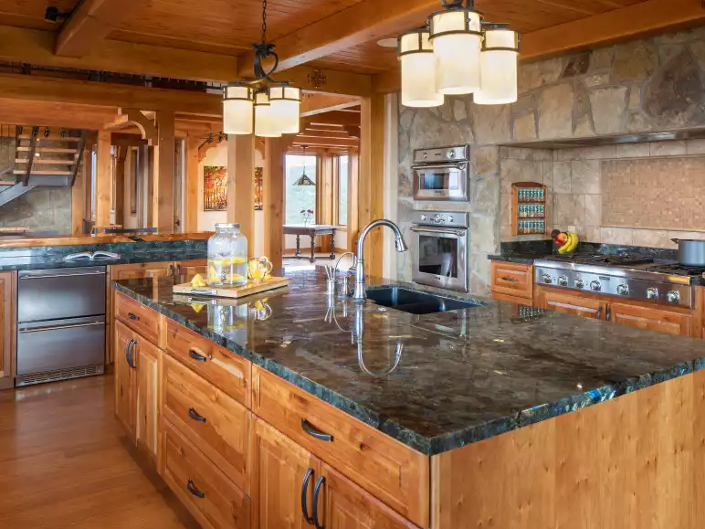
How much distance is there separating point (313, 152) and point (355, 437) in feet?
44.4

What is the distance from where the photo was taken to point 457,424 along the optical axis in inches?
52.2

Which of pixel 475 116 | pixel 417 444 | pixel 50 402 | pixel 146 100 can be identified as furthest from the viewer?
pixel 146 100

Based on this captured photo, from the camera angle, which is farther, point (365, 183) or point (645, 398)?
point (365, 183)

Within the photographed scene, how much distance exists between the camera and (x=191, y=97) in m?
7.73

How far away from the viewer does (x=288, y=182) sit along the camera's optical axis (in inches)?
606

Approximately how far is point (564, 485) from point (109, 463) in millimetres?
2597

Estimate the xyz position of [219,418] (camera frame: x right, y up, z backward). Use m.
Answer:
(-0.46, -0.54, -2.34)

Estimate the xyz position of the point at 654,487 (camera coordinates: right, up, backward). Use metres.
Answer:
(0.83, -0.61, -1.77)

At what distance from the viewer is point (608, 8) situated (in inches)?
154

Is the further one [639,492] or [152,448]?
[152,448]

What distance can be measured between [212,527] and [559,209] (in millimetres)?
3957

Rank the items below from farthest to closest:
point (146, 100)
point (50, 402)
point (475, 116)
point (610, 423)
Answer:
point (146, 100) → point (475, 116) → point (50, 402) → point (610, 423)

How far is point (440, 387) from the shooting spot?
5.17ft

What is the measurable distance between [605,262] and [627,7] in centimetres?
162

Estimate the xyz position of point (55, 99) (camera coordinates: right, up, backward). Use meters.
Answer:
(-3.02, 1.68, -6.90)

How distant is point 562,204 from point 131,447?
3.70 metres

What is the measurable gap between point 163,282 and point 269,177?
3435 mm

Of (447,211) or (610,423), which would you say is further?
(447,211)

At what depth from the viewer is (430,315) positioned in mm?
2517

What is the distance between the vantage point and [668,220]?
15.1ft

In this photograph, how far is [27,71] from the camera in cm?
659

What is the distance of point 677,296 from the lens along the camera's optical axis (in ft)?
12.6
